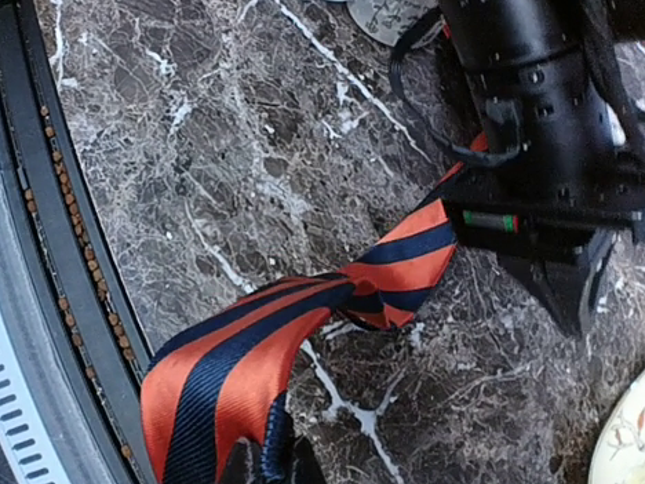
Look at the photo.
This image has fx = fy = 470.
The depth of the surface at column 312, row 316 is 4.6 in.
When the surface at column 287, row 459 and the surface at column 312, row 228 are compared by distance to the camera, the closer is the surface at column 287, row 459.
Seen from the camera, the surface at column 640, row 375 lies at a depth of 13.3 in.
The distance between the lens and the surface at column 228, row 436 is 3.8 in.
From the viewpoint of this photo, the surface at column 352, row 242 is 13.0 in away.
Looking through the camera, the surface at column 514, row 304 is about 13.8 in away.
The segment joining the surface at column 312, row 316 and the surface at column 514, row 304 has a length of 11.1 in.
Going straight from the surface at column 228, row 436 to the surface at column 312, row 228 covers 9.3 in.
